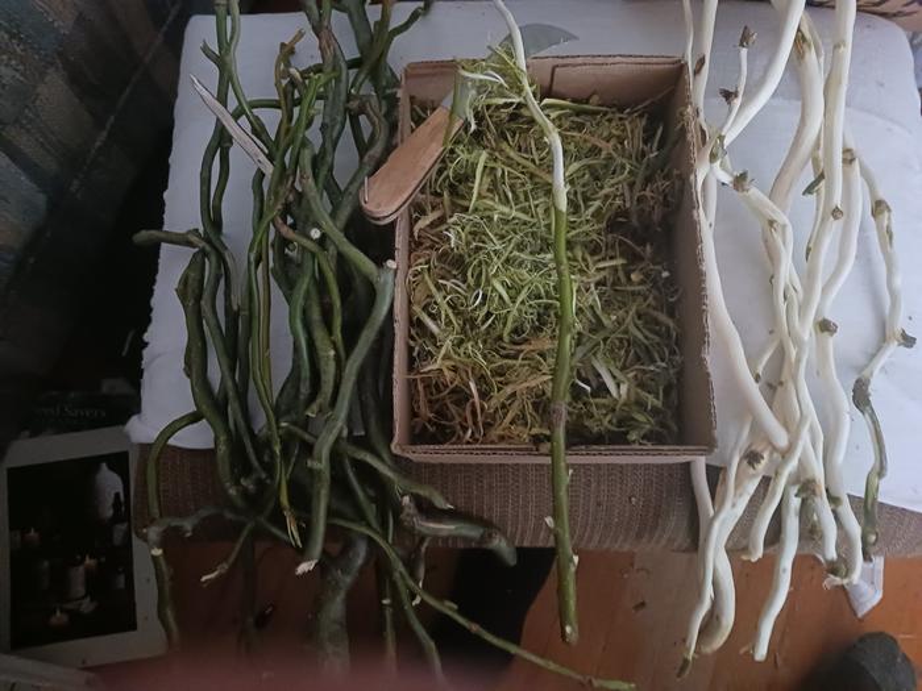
Going straight from the cardboard box near (684, 250) to the wooden knife handle near (407, 167) covers 8.9 in.
A grasp on the wooden knife handle requires a jaw opening of about 1.2 in.
Width-wise, the cardboard box comes in at 9.2 in.
